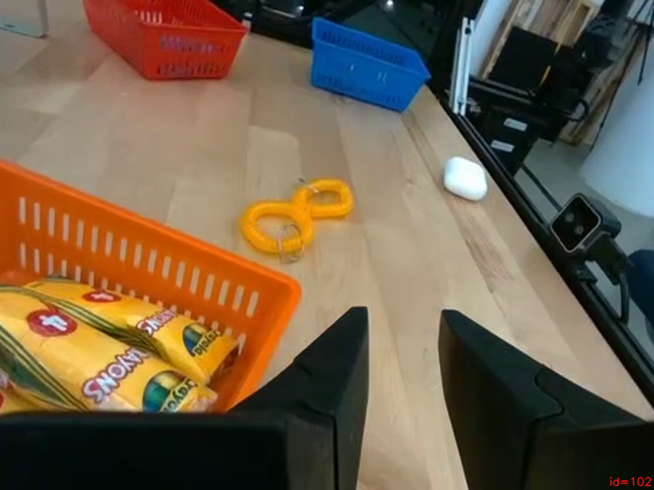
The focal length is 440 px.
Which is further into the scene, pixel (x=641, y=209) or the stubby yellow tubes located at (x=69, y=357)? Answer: pixel (x=641, y=209)
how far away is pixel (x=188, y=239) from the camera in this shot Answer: around 8.6 inches
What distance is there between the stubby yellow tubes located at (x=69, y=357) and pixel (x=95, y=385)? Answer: around 0.6 inches
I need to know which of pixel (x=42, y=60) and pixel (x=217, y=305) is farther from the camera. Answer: pixel (x=42, y=60)
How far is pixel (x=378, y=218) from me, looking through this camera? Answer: around 14.9 inches
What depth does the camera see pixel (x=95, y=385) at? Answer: around 6.7 inches
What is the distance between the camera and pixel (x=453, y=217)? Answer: around 16.6 inches
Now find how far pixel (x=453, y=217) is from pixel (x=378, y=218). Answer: around 3.5 inches
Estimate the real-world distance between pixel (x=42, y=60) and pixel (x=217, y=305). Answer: around 15.2 inches
